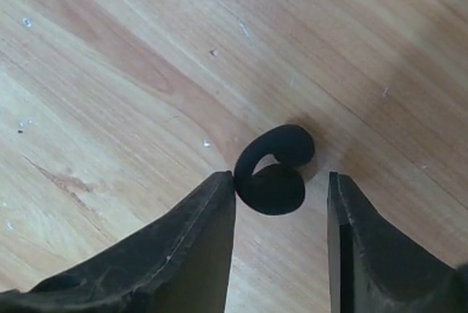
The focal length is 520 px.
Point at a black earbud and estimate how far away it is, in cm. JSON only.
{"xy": [269, 189], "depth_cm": 15.4}
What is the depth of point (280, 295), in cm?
18.3
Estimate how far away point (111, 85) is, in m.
0.166
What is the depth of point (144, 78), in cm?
16.1
